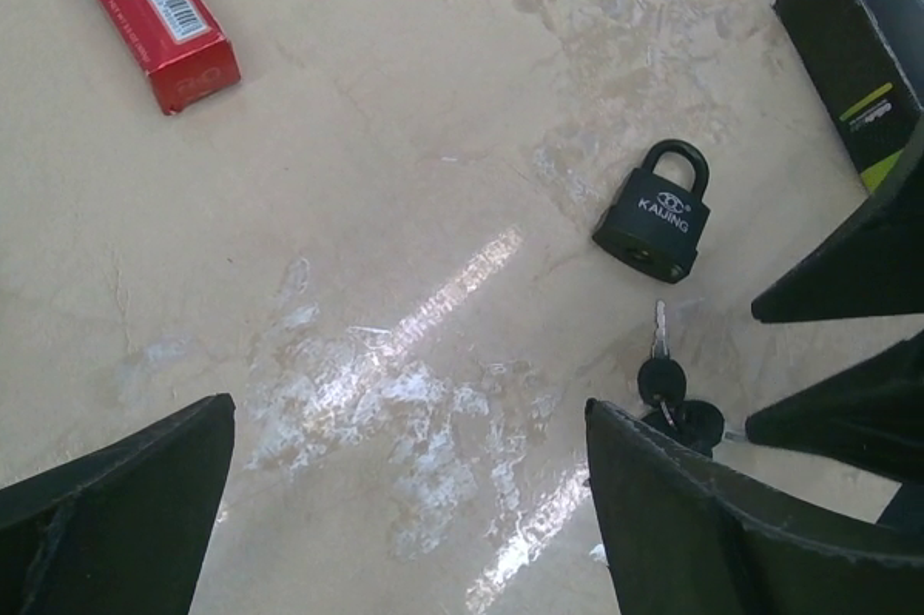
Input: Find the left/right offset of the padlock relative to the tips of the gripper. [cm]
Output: right by 12.8 cm
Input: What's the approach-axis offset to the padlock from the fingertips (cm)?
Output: 17.9 cm
